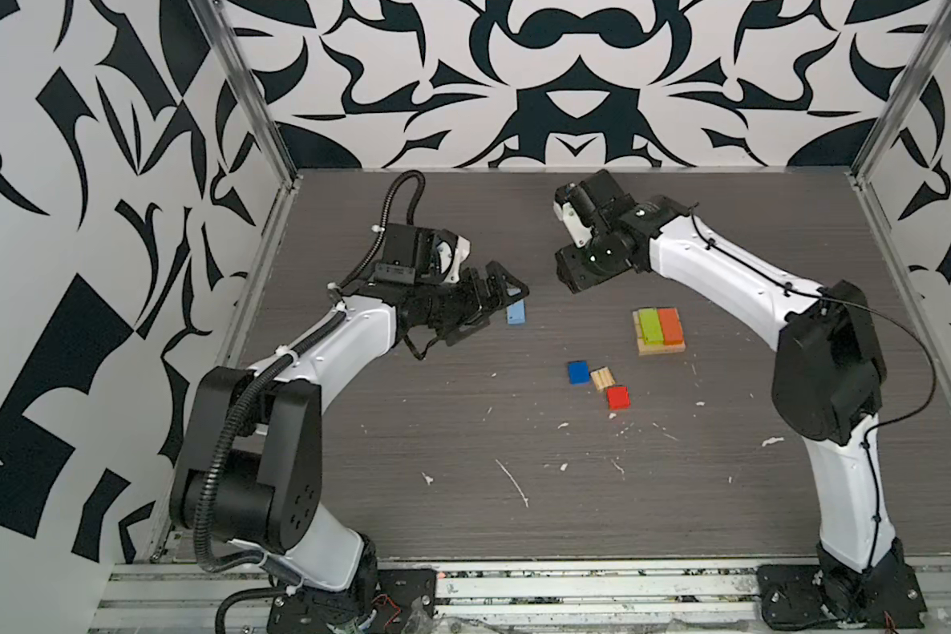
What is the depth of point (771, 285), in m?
0.579
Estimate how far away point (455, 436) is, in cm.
90.0
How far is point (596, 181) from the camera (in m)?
0.750
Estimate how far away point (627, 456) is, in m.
0.876
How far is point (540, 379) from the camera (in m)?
0.949
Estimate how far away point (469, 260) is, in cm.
88.1
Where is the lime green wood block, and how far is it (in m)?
(649, 317), 0.992 m
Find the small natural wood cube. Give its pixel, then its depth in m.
(603, 377), 0.935 m
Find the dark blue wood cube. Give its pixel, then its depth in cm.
(579, 373), 94.3 cm
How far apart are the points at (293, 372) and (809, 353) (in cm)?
43.7
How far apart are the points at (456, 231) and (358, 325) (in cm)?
30.1
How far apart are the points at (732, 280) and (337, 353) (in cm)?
37.9
